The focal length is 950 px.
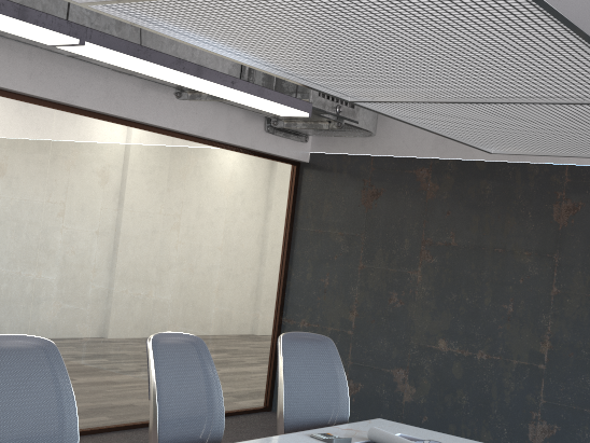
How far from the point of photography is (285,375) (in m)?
5.01

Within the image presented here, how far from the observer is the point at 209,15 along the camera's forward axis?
2943 millimetres

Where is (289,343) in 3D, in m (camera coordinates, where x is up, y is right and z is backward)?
(-0.65, -0.03, -5.12)

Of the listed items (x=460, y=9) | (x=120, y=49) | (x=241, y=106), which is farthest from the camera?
(x=241, y=106)

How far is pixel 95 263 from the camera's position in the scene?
7.18m

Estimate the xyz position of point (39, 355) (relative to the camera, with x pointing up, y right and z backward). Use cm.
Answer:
(-52, -100, -367)

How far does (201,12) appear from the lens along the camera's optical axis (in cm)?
291

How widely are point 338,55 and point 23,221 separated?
3855 millimetres

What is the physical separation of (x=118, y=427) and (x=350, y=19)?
17.8 ft

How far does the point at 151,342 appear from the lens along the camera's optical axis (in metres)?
4.25

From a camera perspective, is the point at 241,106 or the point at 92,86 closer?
the point at 92,86

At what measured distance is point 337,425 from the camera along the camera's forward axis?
522 cm

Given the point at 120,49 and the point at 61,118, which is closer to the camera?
the point at 120,49

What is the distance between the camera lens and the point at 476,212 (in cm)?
831

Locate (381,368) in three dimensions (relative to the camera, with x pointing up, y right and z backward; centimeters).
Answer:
(-132, 78, -868)

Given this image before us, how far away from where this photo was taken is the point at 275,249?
916 cm

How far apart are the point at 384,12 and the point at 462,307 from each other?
5895 mm

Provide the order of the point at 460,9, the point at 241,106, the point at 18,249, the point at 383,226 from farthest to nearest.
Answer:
the point at 383,226, the point at 241,106, the point at 18,249, the point at 460,9

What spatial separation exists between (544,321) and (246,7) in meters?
5.74

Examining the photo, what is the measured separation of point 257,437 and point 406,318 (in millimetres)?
1712

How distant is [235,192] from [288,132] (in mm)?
803

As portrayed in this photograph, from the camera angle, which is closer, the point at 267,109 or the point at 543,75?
the point at 543,75

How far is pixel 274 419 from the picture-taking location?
8864 mm
